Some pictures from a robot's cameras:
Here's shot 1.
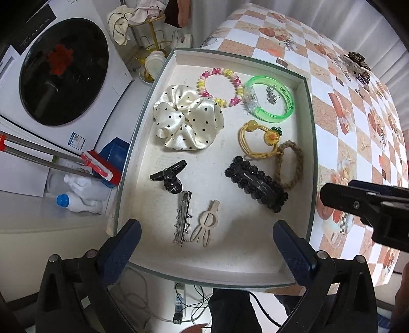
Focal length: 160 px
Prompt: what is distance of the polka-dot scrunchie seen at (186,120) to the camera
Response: 15.5 cm.

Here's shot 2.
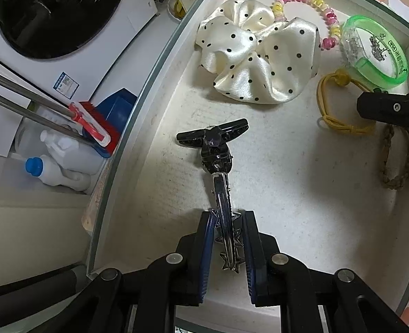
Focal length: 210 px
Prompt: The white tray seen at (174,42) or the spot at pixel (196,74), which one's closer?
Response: The white tray seen at (174,42).

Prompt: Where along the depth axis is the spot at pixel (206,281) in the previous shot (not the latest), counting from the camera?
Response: 13.8 cm.

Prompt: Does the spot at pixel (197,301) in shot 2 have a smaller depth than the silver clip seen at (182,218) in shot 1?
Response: Yep.

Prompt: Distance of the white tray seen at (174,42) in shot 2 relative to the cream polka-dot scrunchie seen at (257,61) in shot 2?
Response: 5.6 cm.

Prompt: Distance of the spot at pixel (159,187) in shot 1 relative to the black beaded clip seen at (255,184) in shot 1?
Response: 11.1 cm.

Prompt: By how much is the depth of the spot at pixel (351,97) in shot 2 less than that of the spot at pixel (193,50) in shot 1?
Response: 5.2 cm.

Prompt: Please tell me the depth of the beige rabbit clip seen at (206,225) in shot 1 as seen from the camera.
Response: 17.0 cm.

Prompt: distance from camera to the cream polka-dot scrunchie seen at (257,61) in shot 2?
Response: 10.4 cm.

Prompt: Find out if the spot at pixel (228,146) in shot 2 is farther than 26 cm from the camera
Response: Nope.

